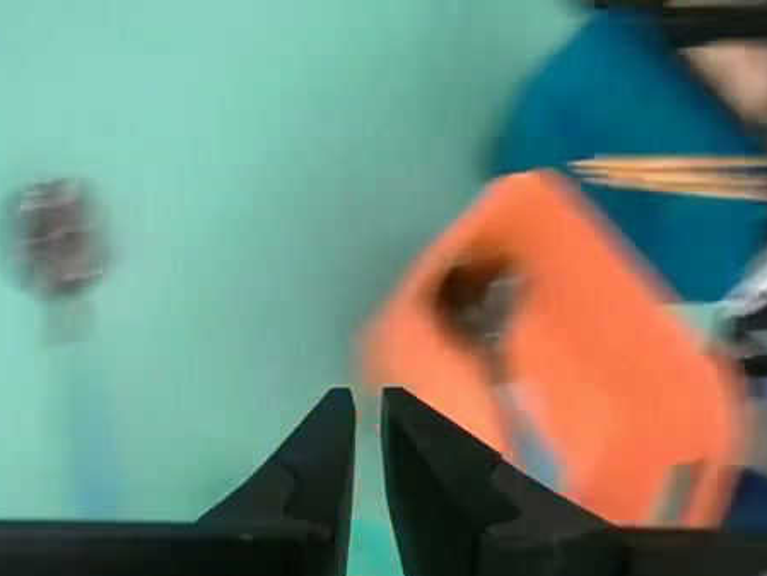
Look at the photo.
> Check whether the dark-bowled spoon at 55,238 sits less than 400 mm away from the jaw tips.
Yes.
